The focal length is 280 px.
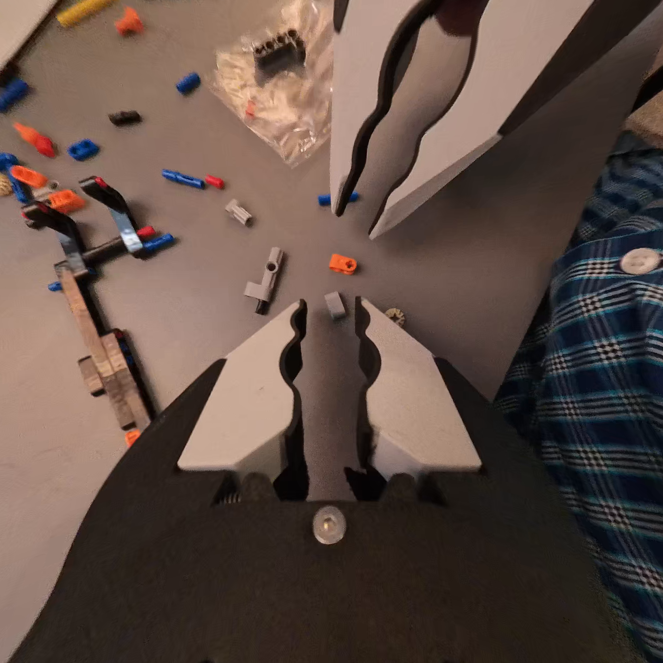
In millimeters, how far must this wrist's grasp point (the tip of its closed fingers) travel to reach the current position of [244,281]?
56

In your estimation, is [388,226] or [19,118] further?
[19,118]

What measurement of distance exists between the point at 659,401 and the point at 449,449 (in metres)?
0.078

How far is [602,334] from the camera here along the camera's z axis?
0.372 ft

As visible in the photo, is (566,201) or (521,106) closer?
(521,106)

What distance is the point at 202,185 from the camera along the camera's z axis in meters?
0.167

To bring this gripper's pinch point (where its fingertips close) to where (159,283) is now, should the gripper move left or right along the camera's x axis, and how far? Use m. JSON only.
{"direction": "left", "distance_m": 0.102}

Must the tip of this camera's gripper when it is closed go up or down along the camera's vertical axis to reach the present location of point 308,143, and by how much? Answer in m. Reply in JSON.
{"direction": "up", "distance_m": 0.102}

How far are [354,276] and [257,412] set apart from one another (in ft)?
0.376

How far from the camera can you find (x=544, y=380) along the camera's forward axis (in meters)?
0.139

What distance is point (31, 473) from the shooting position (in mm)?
153

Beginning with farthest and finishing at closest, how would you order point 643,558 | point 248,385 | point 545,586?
point 643,558 > point 248,385 > point 545,586

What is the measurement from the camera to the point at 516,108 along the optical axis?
9.0 cm

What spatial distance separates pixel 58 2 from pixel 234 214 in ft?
0.603

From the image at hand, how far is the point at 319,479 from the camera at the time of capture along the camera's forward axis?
0.518ft

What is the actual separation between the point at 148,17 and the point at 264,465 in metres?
0.279

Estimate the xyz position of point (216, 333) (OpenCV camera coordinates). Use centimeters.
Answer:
(-6.7, 0.1, 16.3)

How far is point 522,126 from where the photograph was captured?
0.181m

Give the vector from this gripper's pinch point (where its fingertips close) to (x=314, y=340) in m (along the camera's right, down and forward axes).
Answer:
(-0.010, 0.021, 0.013)

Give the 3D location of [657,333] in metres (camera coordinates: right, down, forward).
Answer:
(0.108, 0.001, 0.093)

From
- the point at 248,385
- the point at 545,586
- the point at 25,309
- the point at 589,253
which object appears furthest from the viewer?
the point at 25,309

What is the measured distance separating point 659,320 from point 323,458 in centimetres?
15.3

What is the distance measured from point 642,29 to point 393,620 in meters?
0.352

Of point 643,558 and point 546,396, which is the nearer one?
point 643,558

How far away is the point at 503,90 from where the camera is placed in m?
0.089

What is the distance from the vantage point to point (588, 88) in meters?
0.184

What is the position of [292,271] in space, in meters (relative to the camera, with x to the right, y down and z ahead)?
(-0.023, -0.036, 0.168)
